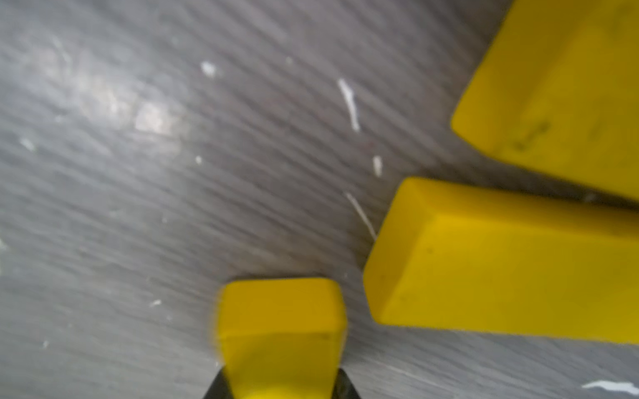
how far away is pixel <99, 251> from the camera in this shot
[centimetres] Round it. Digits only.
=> 6
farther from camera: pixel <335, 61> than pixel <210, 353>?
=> no
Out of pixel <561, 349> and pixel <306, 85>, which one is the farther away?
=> pixel <561, 349>
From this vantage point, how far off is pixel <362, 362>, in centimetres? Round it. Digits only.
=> 10
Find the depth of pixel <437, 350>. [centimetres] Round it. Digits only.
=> 10
